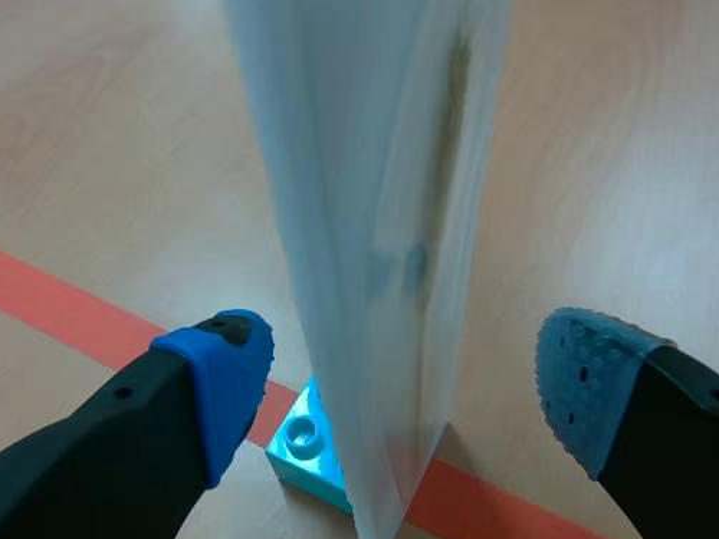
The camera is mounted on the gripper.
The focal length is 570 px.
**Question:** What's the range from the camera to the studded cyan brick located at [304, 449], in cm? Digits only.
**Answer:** 13.7

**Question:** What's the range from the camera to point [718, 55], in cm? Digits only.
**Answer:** 25.5

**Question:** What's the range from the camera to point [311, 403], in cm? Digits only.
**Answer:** 14.5

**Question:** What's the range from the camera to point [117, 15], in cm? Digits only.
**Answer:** 28.9

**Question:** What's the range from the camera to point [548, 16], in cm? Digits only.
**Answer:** 28.0

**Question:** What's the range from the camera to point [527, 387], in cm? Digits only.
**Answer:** 16.5

